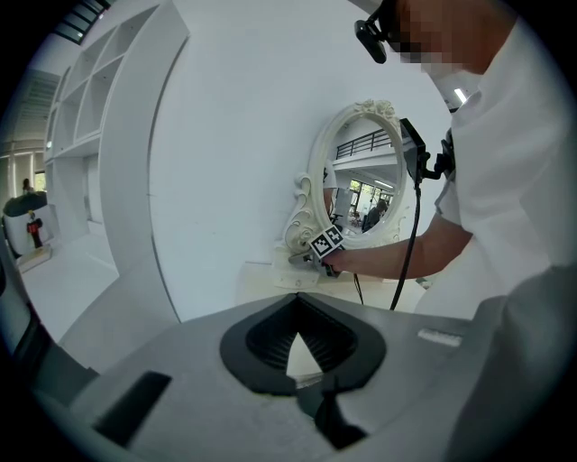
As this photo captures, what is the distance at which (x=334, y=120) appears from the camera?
44.8 centimetres

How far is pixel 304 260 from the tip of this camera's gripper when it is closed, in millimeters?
391

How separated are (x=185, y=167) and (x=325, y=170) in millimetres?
608

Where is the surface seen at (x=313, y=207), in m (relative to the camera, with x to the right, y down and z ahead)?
(0.087, -0.095, 0.546)

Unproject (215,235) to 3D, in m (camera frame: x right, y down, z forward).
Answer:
(-0.355, 0.022, 0.587)

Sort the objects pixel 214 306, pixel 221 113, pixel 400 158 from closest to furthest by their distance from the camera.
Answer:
1. pixel 221 113
2. pixel 400 158
3. pixel 214 306

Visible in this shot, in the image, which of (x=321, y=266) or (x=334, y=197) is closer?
(x=321, y=266)

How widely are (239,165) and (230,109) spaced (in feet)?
0.821

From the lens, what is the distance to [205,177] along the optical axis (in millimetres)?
501

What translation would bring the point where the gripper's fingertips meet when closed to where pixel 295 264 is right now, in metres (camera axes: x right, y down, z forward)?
(0.005, 0.084, 0.421)

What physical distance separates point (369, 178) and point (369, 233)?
29.6cm

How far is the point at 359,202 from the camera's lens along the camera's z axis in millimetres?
643

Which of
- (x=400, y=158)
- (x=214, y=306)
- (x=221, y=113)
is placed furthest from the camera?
(x=214, y=306)

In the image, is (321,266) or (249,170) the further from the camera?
(249,170)

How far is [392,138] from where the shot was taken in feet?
1.742

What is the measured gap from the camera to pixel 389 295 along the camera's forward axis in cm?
58.5

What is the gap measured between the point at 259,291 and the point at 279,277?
0.097 metres

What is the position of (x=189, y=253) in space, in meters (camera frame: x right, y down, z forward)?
(-0.523, 0.117, 0.597)

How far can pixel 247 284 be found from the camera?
0.523 metres

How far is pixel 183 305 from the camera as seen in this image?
690 mm

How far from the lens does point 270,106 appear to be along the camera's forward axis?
17.28 inches

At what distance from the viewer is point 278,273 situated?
1.742ft

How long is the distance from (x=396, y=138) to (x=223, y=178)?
86.9 centimetres

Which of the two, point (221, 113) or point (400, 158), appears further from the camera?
point (400, 158)

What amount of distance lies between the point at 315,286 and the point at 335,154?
23.08 inches

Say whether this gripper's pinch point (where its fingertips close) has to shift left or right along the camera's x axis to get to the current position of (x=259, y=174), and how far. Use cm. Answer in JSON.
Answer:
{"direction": "left", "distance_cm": 14.3}

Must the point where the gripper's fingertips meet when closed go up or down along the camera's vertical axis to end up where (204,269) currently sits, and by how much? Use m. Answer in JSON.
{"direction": "down", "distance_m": 0.153}
